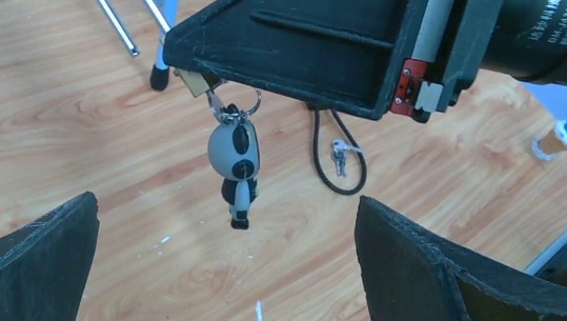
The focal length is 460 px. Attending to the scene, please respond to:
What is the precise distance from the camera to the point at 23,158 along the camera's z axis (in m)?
0.382

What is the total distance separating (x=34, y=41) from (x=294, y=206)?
0.320m

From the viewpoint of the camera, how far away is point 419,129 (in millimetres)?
581

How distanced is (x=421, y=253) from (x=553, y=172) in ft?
2.020

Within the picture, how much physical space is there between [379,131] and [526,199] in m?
0.200

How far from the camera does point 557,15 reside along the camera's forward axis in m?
0.151

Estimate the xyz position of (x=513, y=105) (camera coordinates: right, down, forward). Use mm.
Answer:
(320, -77, 674)

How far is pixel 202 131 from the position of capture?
46.6 centimetres

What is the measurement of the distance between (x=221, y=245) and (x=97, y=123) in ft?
0.554

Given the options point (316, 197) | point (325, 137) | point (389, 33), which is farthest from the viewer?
point (325, 137)

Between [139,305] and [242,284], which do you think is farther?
[242,284]

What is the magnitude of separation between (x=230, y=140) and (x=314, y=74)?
0.044m

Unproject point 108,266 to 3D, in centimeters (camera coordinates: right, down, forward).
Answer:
(-14.5, 8.8, 36.5)

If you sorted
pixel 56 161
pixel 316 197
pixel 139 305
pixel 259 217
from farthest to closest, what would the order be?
pixel 316 197
pixel 259 217
pixel 56 161
pixel 139 305

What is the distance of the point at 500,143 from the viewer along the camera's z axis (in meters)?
0.621

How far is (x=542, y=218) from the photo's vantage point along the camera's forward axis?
1.896 ft

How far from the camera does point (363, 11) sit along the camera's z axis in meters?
0.152

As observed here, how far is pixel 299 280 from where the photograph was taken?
0.423 metres

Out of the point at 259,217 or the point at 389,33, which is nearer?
the point at 389,33

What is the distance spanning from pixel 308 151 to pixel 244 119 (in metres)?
0.321

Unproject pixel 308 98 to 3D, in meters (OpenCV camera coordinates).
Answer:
(0.008, -0.021, 0.156)

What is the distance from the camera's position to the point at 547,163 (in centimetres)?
63.5

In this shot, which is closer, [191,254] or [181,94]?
[191,254]
